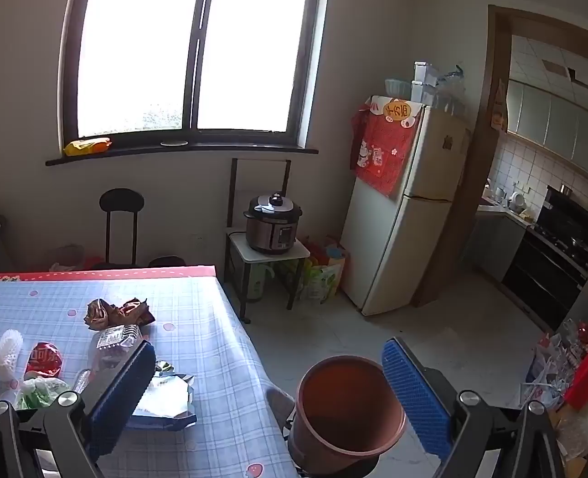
The range from the camera to point <213, 227> is 1.7 m.
The range from the camera to point <49, 336> is 0.4 m.
The range from the camera to point <382, 104> is 1.5 m.
The range from the camera to point <250, 79> is 1.5 m.
The range from the camera to point <58, 101> is 0.9 m.
The range from the camera to point <365, 37> is 1.5 m.
Point <315, 142> appears at a camera distance of 1.7 m.
